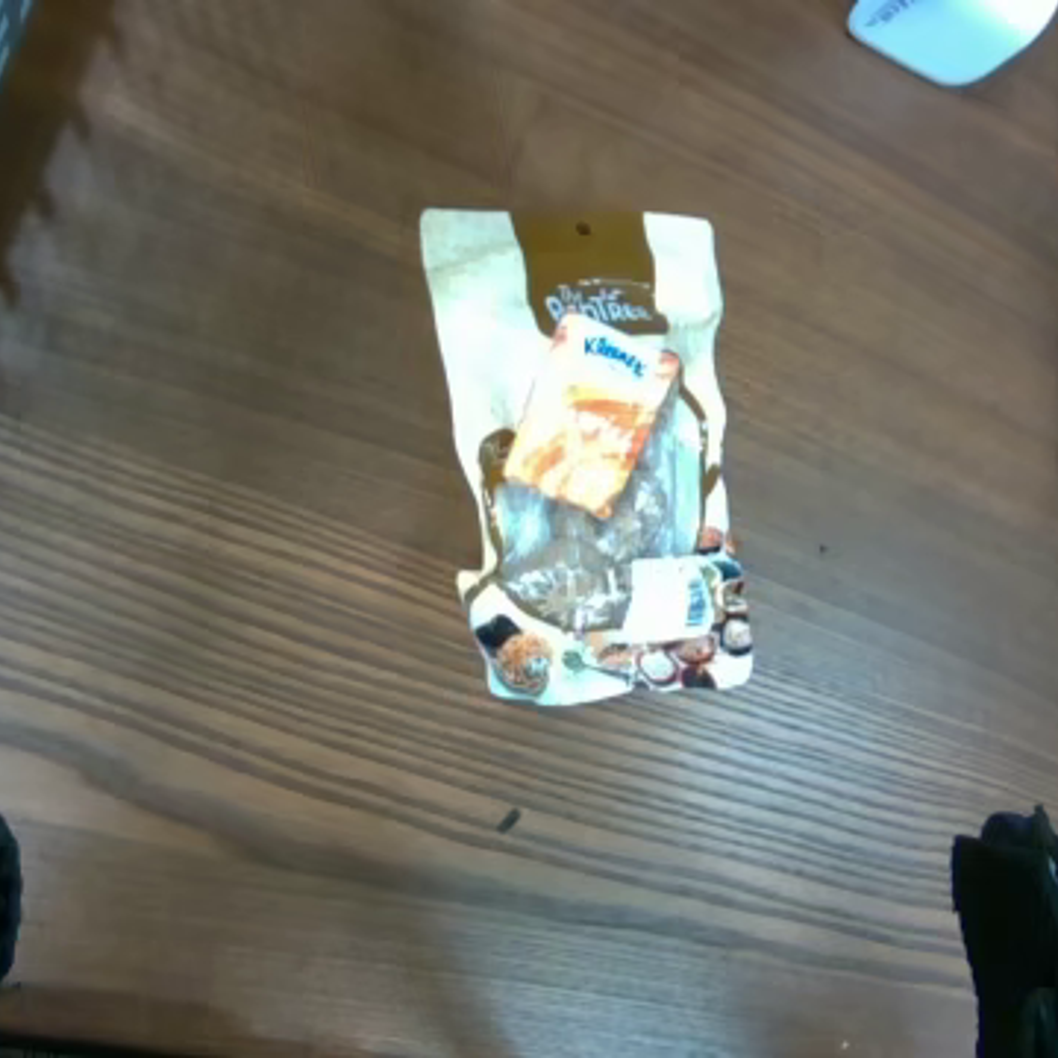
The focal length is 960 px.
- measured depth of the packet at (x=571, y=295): 42.5 centimetres
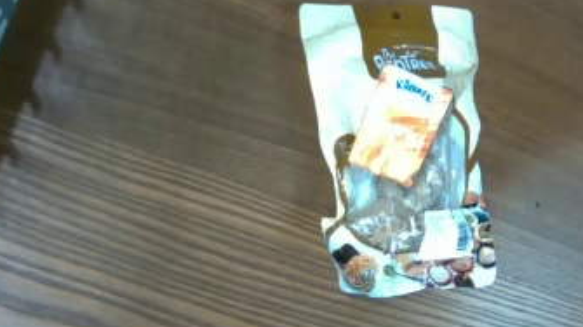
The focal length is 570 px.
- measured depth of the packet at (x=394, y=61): 42.5 centimetres
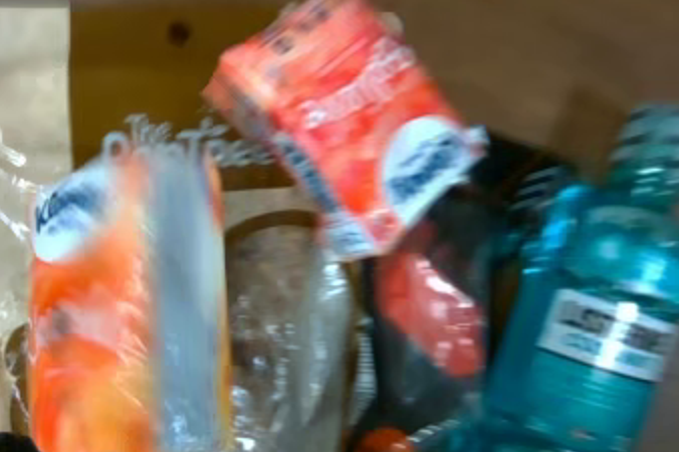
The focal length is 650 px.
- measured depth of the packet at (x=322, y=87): 18.9 centimetres
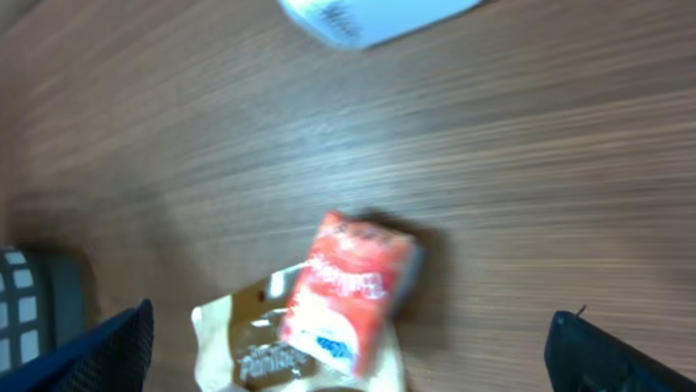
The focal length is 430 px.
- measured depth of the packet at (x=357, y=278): 20.4 centimetres
